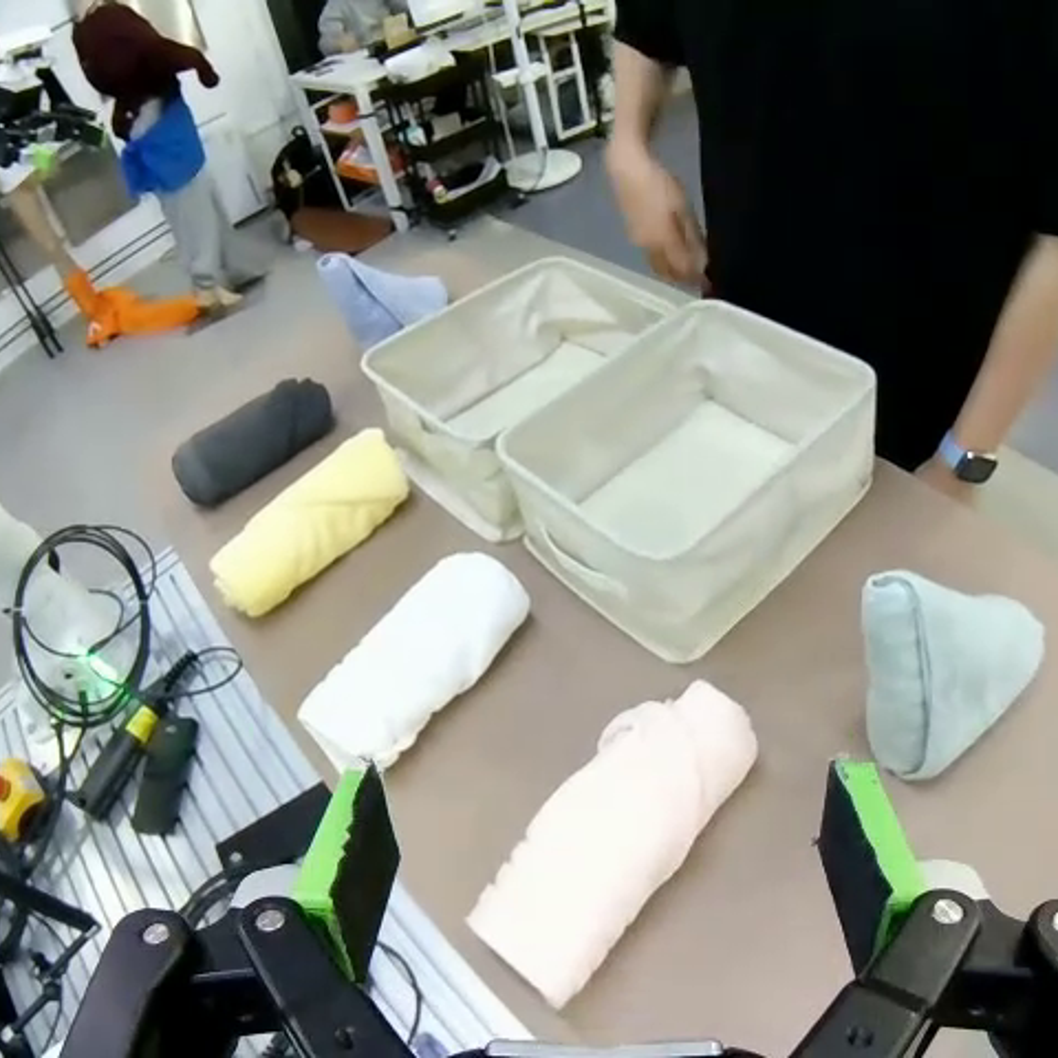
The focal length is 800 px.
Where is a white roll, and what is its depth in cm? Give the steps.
Location: (419, 660)
Edge pixels: (326, 752), (508, 570)
Span in pixels = sqrt((508 - 326)^2 + (752 - 570)^2) = 257 px
Real span: about 21.4 cm
Distance = focal length * real span / span in pixels = 800 * 21.4 / 257 = 66.6 cm
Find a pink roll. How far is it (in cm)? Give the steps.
Location: (616, 838)
Edge pixels: (561, 787), (671, 875)
Span in pixels = sqrt((671 - 561)^2 + (875 - 787)^2) = 141 px
Real span: about 9.6 cm
Distance = focal length * real span / span in pixels = 800 * 9.6 / 141 = 54.5 cm
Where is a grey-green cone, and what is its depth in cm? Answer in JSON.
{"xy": [942, 666], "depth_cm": 48.0}
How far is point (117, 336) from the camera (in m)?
3.143
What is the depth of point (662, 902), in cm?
53.7
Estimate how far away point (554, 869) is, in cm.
49.2
